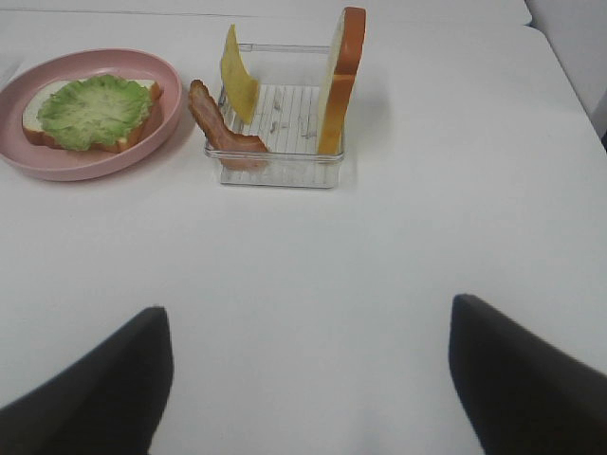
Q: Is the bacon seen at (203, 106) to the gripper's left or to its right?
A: left
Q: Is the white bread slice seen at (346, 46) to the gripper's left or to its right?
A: right
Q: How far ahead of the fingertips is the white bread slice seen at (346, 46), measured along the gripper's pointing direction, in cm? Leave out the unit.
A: 32.9
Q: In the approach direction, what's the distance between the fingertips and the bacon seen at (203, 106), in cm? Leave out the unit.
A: 34.3
